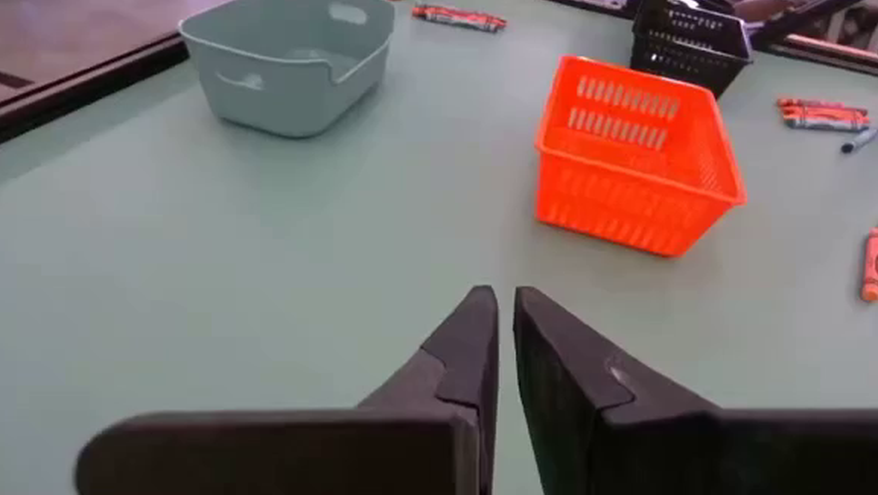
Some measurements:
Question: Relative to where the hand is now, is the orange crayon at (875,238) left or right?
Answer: My answer: right.

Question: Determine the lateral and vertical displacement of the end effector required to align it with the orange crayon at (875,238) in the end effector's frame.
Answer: Move 29.7 cm to the right and 7.7 cm down.

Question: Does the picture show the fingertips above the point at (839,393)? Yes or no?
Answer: Yes.

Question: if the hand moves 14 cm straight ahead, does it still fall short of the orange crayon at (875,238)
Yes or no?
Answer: Yes

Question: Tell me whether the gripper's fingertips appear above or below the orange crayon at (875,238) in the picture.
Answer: The gripper's fingertips appear below the orange crayon at (875,238) in the picture.

